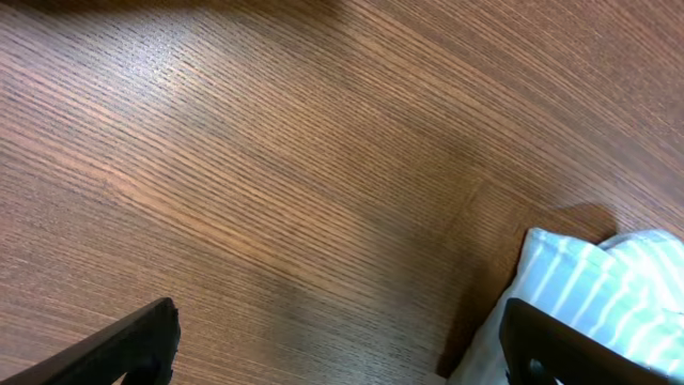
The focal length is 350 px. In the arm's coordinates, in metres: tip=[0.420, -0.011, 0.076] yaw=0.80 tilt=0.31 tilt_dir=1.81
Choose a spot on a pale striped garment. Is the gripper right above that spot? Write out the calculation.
Pale striped garment: at (606, 287)
Spot straight below the gripper: (312, 226)
Error right in the picture ≈ 0.180 m
Error up in the picture ≈ -0.045 m
Picture right, in the arm's axes = (cos(yaw), sin(yaw)) = (cos(0.80), sin(0.80)) = (0.697, 0.717)
Picture up, in the arm's axes = (-sin(yaw), cos(yaw)) = (-0.717, 0.697)
Move = error right × picture right + error up × picture up = 0.180 × (0.697, 0.717) + (-0.045) × (-0.717, 0.697) = (0.158, 0.098) m
New position = tip + move = (0.420, -0.011) + (0.158, 0.098) = (0.578, 0.087) m
Length of the move = √(0.158² + 0.098²) = 0.186 m
Lined up (within 0.02 m)? 0.186 ≥ 0.02, so no
